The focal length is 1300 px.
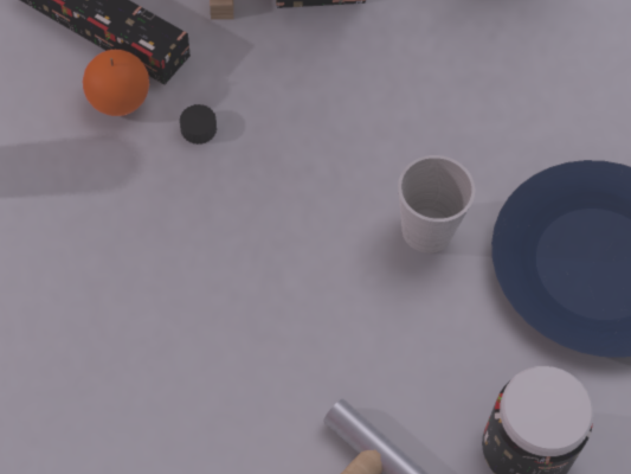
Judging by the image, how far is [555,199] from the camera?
1.242m

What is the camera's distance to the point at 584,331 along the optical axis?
46.36 inches

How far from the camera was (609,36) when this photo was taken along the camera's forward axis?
1.345 metres

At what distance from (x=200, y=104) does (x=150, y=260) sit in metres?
0.168

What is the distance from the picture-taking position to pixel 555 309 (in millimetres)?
1190

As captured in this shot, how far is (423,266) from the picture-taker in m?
1.216

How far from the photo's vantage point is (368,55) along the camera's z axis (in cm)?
132.7

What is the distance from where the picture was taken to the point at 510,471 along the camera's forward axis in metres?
1.087

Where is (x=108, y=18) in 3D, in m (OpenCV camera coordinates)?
(-0.207, -0.218, 1.293)

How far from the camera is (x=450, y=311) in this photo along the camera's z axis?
3.922 feet

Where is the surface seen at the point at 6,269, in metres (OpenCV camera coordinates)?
(-0.288, 0.030, 1.204)

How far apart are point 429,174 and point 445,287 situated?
105 mm
